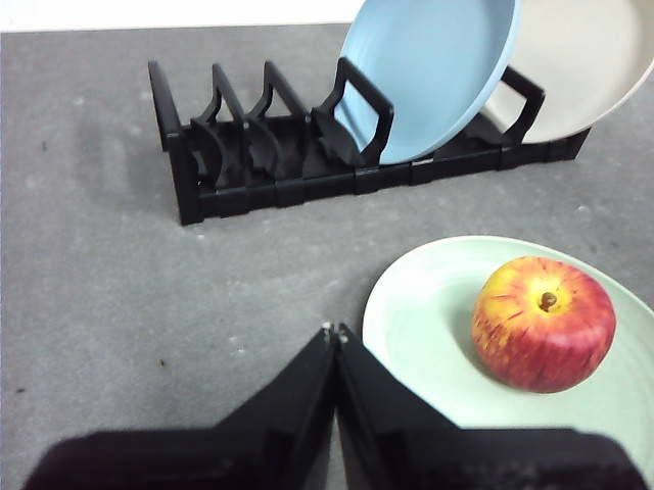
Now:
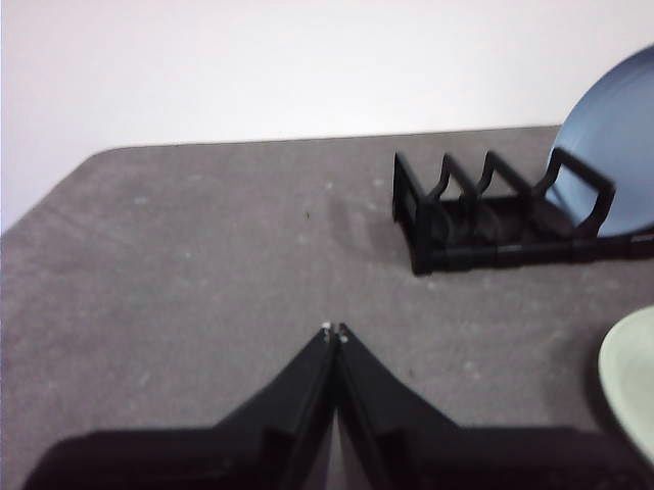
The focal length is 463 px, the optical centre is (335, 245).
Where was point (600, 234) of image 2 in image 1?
[381, 161]
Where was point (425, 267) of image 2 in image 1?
[192, 215]
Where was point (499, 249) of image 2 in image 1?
[278, 185]
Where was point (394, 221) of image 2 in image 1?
[163, 150]
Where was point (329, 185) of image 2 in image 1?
[79, 100]
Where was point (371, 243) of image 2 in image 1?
[129, 184]
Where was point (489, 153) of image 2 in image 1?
[267, 64]
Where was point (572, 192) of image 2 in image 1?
[361, 110]
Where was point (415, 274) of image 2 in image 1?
[182, 223]
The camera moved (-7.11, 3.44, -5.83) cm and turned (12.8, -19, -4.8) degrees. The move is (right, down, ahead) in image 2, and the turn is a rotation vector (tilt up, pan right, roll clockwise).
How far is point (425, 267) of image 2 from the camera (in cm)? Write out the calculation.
In image 1: (192, 215)
Lens distortion: small
Without the rotation = (192, 215) rotated by (-12.8, 19, 4.8) degrees = (348, 314)
Disparity in x = 348 − 425 = -77 px
Pixels from centre = 348 − 335 = 13 px
Depth = (focal length × move right − pixels from centre × move ahead) ÷ disparity = (463 × (-7.11) − 13 × (-5.83)) ÷ (-77) = (-3291.93 − (-75.79)) ÷ (-77) = -3216.14 ÷ (-77) = 41.8 cm
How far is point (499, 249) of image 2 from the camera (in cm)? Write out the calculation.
In image 1: (278, 185)
Lens distortion: small
Without the rotation = (278, 185) rotated by (-12.8, 19, 4.8) degrees = (435, 292)
Disparity in x = 435 − 499 = -64 px
Pixels from centre = 435 − 335 = 100 px
Depth = (focal length × move right − pixels from centre × move ahead) ÷ disparity = (463 × (-7.11) − 100 × (-5.83)) ÷ (-64) = (-3291.93 − (-583)) ÷ (-64) = -2708.93 ÷ (-64) = 42.3 cm
